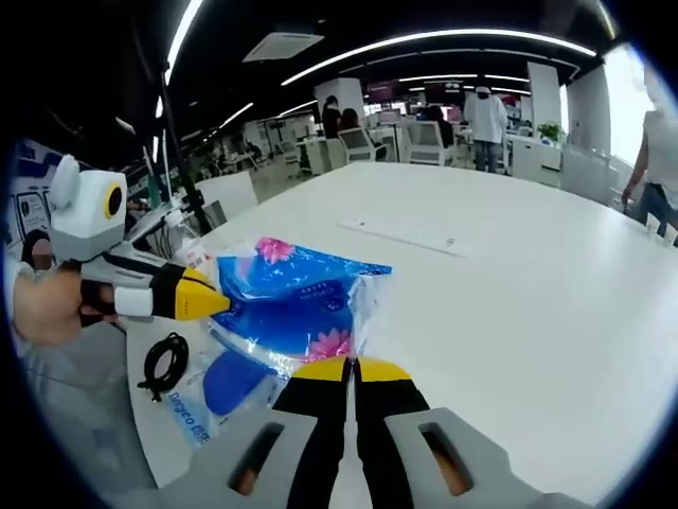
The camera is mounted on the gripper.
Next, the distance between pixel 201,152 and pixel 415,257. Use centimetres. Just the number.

614.6

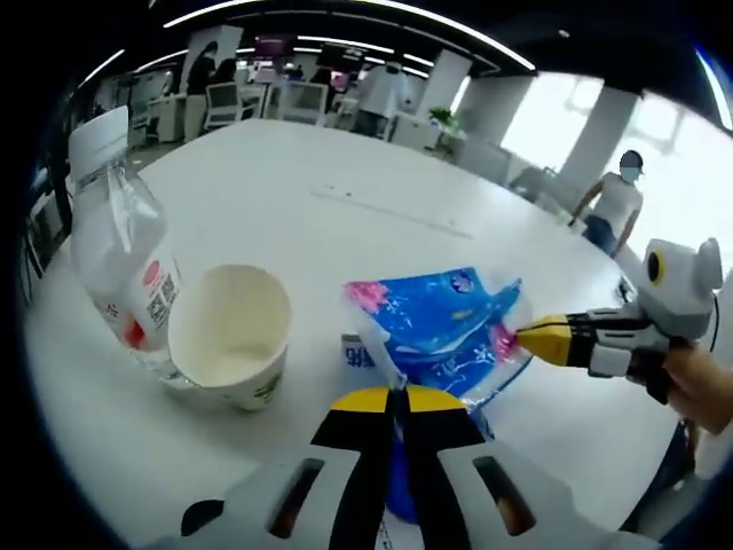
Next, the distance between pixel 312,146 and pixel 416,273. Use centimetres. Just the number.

49.2

